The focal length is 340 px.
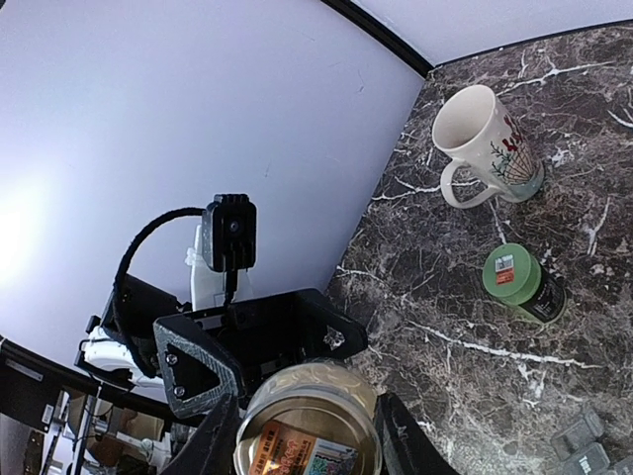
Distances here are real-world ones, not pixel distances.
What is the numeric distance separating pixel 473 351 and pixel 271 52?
645 millimetres

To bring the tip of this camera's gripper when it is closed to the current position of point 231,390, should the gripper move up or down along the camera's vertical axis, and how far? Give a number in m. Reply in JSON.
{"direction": "down", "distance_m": 0.021}

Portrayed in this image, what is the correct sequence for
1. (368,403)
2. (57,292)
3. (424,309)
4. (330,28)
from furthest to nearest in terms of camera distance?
(330,28) → (57,292) → (424,309) → (368,403)

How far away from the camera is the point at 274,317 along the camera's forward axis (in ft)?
0.819

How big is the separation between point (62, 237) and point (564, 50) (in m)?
0.944

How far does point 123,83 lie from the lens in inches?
21.22

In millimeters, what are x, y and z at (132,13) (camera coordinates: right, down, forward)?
(-350, -449, 512)

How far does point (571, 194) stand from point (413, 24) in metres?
0.519

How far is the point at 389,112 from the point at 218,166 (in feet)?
1.347

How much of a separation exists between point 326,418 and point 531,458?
309 mm

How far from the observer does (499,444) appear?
0.267m

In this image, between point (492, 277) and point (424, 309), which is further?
point (424, 309)

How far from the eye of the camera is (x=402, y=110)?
752 millimetres

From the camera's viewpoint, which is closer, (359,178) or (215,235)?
(215,235)

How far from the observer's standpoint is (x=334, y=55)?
2.216 ft

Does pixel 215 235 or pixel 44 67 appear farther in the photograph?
pixel 44 67

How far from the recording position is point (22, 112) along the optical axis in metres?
0.471

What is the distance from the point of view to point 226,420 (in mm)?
77

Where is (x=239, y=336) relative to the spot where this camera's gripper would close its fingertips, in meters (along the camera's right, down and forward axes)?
(-0.049, 0.020, 0.143)

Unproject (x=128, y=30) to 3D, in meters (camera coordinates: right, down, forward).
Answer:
(-0.353, -0.410, 0.518)

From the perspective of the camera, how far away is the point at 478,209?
43.9 centimetres

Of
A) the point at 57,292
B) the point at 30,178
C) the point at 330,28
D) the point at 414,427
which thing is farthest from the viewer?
the point at 330,28

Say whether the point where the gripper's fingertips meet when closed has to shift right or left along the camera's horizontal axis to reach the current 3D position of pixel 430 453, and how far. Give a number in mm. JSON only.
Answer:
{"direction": "right", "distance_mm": 27}

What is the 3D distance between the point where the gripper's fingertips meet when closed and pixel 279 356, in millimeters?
166

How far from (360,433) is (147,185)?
2.054ft

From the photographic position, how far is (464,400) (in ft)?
1.088

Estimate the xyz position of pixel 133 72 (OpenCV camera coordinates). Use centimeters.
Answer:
(-33.6, -31.9, 54.2)
